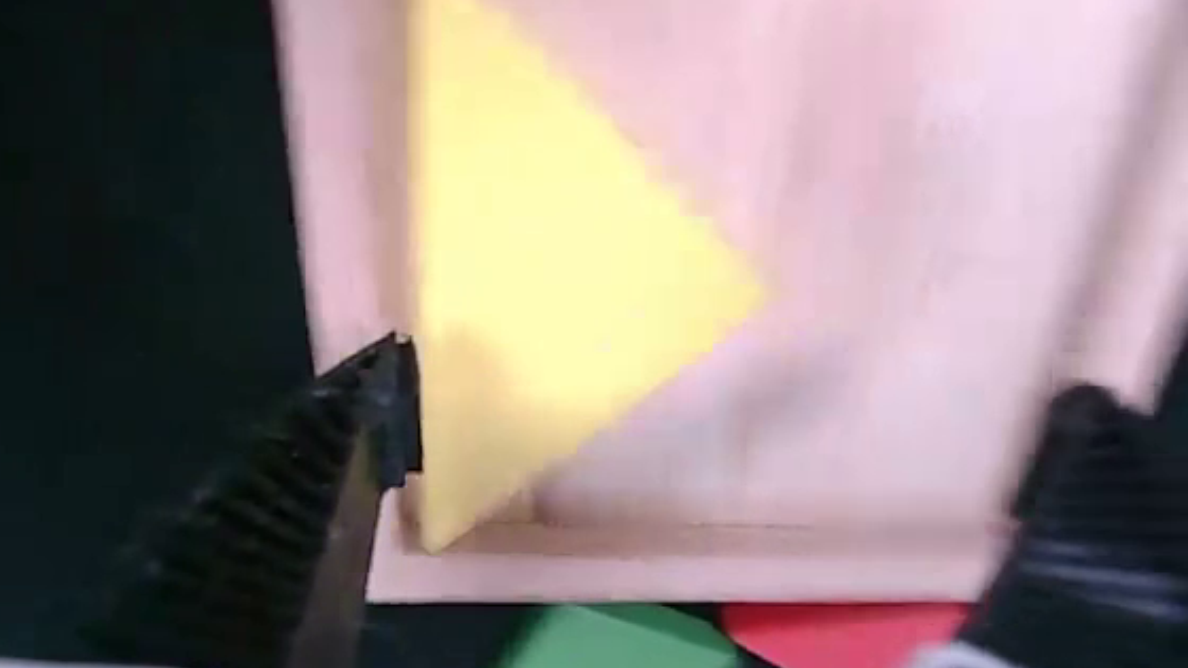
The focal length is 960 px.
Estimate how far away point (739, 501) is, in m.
0.164
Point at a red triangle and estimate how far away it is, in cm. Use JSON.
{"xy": [841, 643], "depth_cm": 17.3}
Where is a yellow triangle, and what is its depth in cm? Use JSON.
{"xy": [533, 314], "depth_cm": 13.8}
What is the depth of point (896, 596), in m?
0.167
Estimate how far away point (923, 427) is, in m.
0.156
